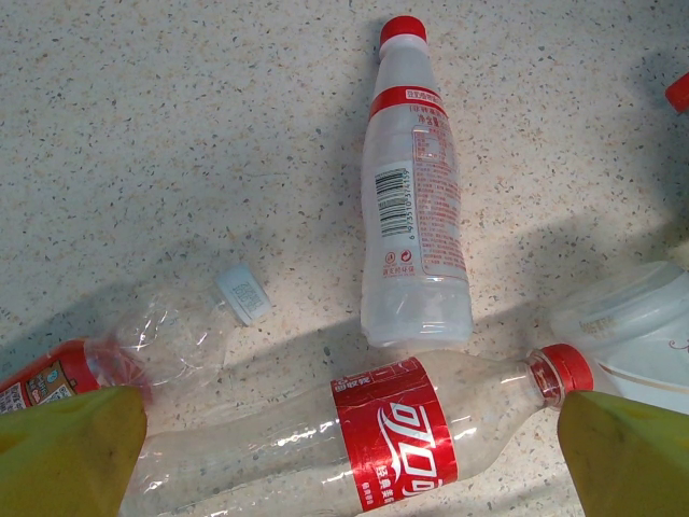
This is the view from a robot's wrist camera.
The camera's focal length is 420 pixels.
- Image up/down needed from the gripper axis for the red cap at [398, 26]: up
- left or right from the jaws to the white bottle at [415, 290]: right
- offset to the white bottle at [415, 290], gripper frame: 3.0 centimetres right / 2.9 centimetres down / 10.0 centimetres forward
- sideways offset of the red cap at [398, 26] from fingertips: 2.8 centimetres right
